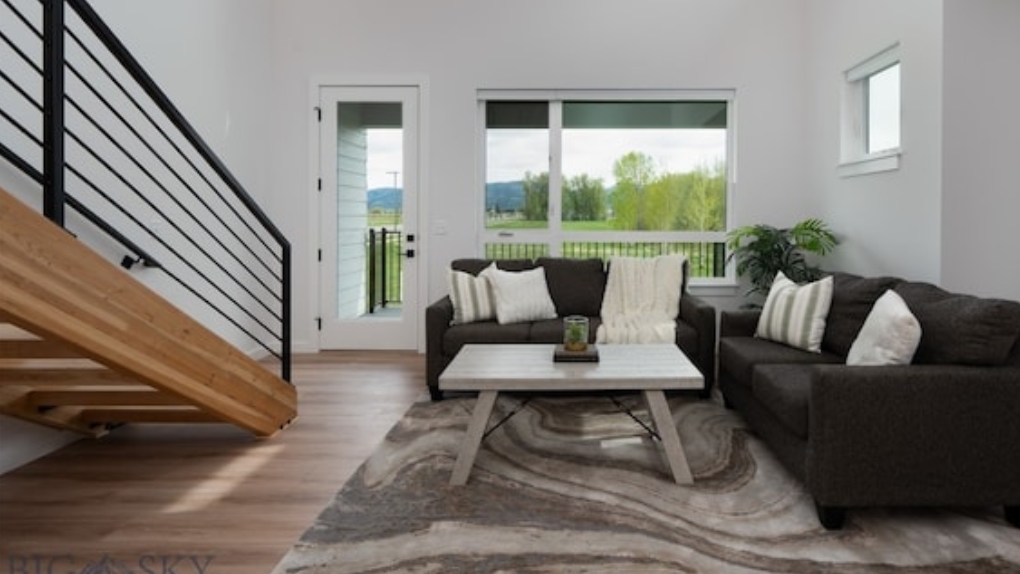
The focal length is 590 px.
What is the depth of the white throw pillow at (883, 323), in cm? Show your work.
Endpoints: (889, 289), (888, 365)
Actual size ~ 31.0 cm
Size in pixels = sqrt((889 - 888)**2 + (365 - 289)**2) = 76 px
Distance from the camera = focal length * actual size / size in pixels = 590 * 31.0 / 76 = 240.7 cm
